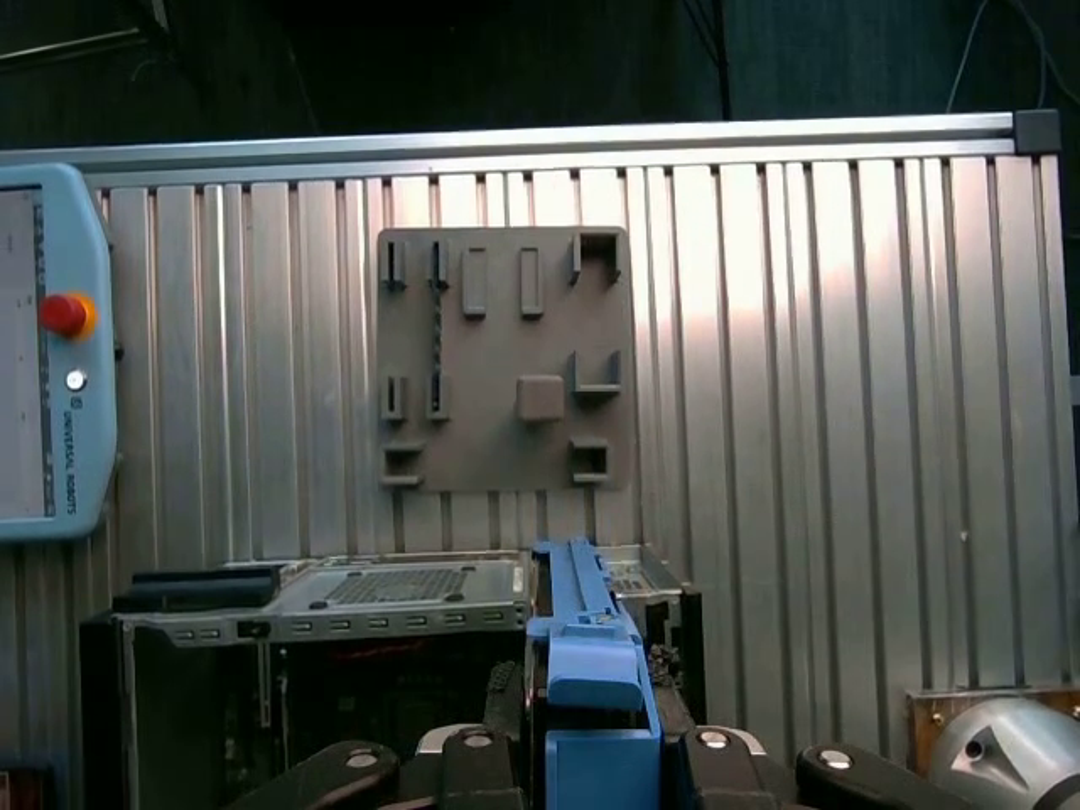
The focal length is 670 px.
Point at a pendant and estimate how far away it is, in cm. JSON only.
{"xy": [51, 372], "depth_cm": 51.1}
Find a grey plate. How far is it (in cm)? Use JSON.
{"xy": [507, 355], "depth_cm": 54.6}
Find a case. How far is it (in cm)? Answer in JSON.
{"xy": [323, 591], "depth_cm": 42.9}
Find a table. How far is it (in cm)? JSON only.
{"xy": [844, 338], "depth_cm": 56.1}
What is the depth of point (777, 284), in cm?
56.1
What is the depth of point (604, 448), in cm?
51.4
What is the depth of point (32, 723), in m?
0.544
